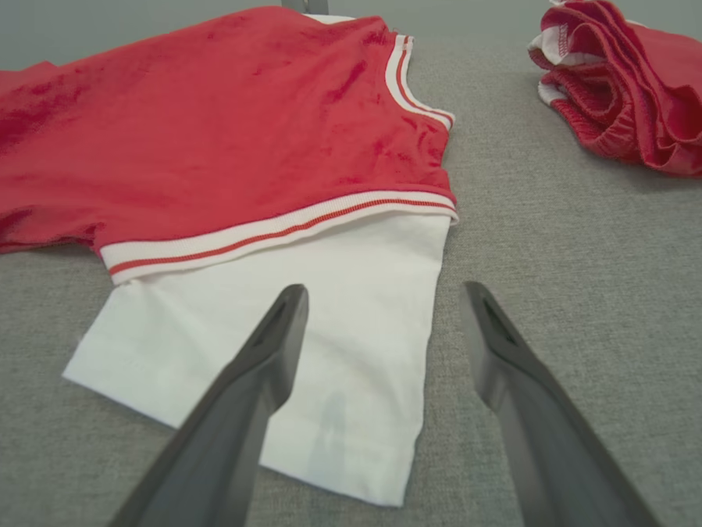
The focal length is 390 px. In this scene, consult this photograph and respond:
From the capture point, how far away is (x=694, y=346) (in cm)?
14.4

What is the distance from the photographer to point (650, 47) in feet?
0.706

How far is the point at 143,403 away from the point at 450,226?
0.479ft

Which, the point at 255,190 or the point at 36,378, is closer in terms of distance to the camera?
the point at 36,378

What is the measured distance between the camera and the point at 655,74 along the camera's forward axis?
184 mm

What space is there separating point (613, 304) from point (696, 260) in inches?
2.11

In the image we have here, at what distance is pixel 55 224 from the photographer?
0.625 feet

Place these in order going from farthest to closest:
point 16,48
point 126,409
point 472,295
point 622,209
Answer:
point 16,48
point 622,209
point 126,409
point 472,295

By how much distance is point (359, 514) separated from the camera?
4.83 inches

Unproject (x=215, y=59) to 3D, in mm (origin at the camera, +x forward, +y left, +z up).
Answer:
(281, 98, 148)

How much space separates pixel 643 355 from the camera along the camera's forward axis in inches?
5.63

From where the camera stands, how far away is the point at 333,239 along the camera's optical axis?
0.595 ft

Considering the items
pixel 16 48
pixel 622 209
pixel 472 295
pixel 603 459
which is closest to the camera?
pixel 603 459

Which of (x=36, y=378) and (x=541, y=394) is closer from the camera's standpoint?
(x=541, y=394)

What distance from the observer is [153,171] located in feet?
0.732

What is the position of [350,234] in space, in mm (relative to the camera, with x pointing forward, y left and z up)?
(182, 0, 14)

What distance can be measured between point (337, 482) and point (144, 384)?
0.249ft

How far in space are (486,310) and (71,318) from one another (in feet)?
0.565

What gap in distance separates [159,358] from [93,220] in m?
0.087

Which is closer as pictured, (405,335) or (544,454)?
(544,454)

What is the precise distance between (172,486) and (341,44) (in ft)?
1.056

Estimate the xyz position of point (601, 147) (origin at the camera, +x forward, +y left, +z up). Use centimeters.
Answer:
(20.3, -13.7, 6.4)

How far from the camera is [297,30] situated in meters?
0.298
